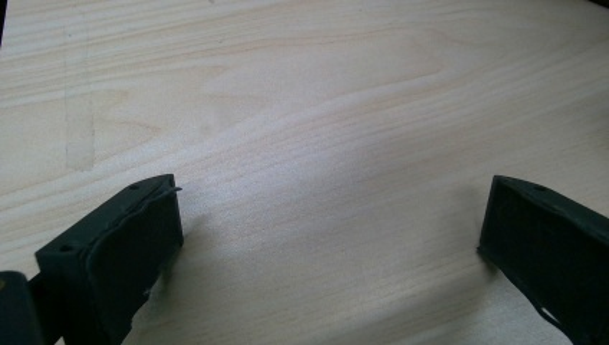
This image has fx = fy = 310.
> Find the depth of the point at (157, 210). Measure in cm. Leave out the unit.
7.4
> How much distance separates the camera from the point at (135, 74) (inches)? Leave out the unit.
5.0
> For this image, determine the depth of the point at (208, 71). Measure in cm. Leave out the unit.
12.8
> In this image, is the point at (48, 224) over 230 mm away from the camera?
No.
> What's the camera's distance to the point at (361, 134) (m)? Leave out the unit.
0.115
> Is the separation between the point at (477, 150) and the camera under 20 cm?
Yes.
